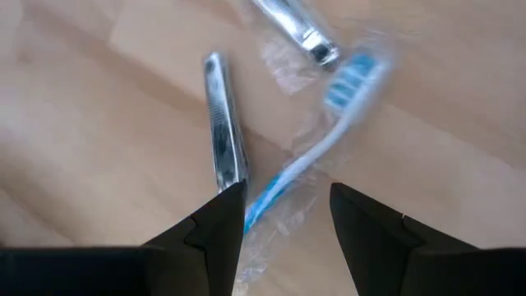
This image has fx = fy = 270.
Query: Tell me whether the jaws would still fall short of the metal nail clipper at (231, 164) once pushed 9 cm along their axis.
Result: No.
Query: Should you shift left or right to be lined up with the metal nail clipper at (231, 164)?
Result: Left.
